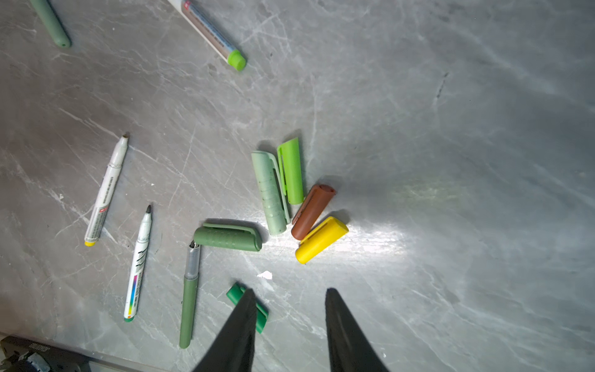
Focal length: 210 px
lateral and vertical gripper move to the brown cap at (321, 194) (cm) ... 1.9 to the right, 1.9 up
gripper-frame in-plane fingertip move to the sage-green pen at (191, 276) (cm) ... 9.1 to the left, 6.7 down
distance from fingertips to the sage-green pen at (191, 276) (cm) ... 13.2
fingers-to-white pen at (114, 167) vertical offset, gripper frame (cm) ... 1.4 up
